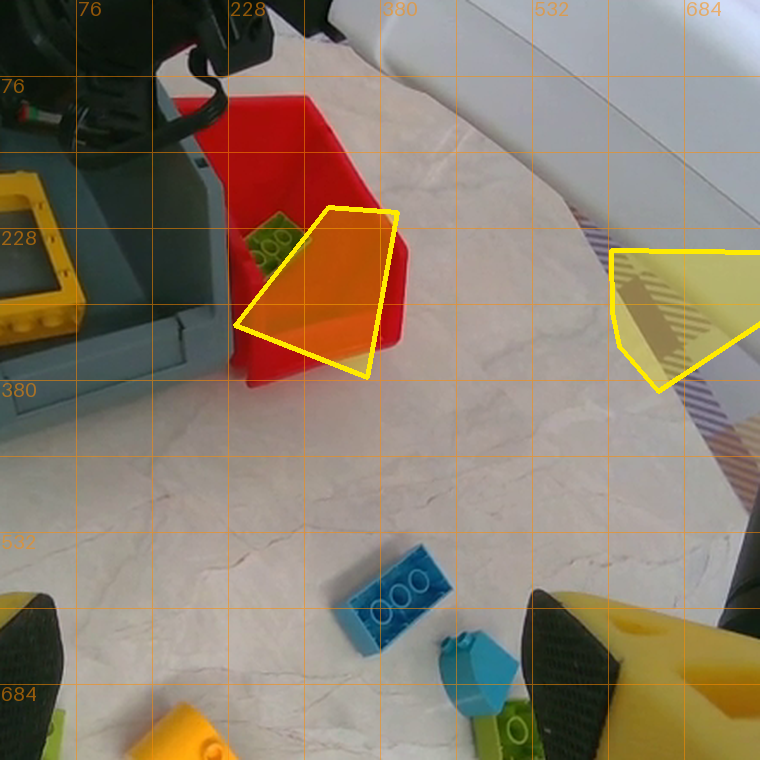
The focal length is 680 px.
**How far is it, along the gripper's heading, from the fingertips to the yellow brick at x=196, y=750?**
11.7 cm

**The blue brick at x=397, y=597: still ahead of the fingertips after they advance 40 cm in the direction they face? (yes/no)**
No

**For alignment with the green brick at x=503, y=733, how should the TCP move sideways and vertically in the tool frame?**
Right 11.6 cm and down 25.8 cm

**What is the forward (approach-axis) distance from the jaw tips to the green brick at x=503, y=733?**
17.0 cm

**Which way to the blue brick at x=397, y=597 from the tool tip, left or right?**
Right

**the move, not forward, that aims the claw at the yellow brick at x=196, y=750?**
Left 3.9 cm and down 19.5 cm

